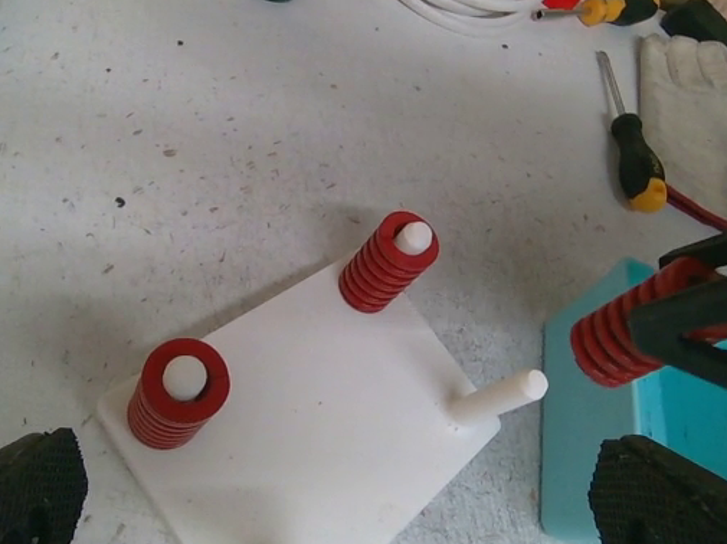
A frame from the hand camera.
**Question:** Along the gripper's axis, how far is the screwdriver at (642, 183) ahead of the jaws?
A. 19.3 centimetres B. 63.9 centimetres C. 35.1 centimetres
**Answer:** C

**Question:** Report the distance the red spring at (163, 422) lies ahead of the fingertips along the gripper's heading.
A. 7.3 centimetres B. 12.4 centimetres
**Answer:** A

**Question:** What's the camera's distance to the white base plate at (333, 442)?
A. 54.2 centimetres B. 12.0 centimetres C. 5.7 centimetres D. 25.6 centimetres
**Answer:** D

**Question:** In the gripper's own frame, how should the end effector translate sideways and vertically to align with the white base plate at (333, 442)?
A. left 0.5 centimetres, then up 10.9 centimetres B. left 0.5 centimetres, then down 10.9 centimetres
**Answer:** B

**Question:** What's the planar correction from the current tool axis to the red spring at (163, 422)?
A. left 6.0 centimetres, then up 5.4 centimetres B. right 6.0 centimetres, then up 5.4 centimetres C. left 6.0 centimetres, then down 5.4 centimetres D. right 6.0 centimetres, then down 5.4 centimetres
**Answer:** C

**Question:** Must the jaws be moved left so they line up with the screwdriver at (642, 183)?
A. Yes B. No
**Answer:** B

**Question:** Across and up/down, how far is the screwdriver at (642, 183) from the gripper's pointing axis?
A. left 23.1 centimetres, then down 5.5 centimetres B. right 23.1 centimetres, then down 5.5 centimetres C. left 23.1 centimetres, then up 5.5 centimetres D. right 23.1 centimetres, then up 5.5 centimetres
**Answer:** B

